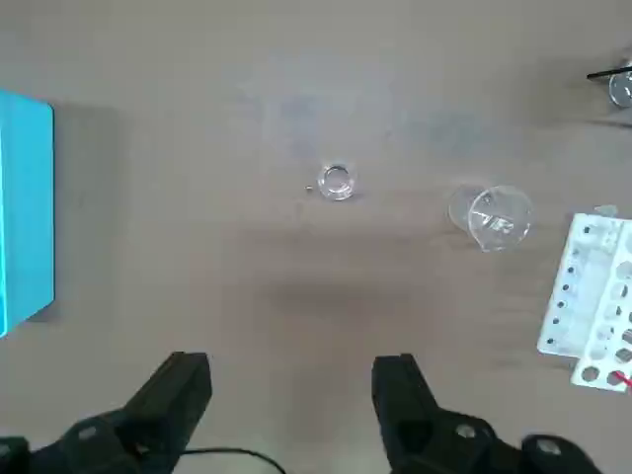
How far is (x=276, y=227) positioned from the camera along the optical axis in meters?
0.567

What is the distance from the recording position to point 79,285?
59.5 cm

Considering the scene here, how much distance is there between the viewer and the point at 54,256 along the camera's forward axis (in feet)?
1.925

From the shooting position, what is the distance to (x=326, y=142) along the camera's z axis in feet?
1.771

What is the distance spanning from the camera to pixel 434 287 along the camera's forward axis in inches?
22.84

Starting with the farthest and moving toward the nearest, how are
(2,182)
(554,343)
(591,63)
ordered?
1. (554,343)
2. (591,63)
3. (2,182)

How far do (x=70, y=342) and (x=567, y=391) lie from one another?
0.808 m

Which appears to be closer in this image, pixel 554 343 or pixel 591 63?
pixel 591 63

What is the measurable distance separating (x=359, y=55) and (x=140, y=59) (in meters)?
0.302

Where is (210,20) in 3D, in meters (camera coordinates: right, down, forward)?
(-0.146, -0.298, 0.510)

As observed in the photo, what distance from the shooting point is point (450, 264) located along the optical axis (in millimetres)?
572

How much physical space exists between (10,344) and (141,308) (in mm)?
235

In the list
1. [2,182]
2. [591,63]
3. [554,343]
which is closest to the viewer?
[2,182]

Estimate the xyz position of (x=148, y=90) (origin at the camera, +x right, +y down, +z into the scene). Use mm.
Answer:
(-239, -211, 531)

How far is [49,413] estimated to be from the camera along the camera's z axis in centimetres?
64.4

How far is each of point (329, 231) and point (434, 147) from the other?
0.191 m

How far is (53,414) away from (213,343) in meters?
0.315

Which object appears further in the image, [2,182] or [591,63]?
[591,63]

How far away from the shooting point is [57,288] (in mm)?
597

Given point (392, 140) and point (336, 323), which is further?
point (336, 323)

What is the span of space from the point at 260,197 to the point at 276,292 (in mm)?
147

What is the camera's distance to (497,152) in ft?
1.761

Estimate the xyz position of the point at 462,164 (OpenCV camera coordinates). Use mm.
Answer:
(204, -109, 541)
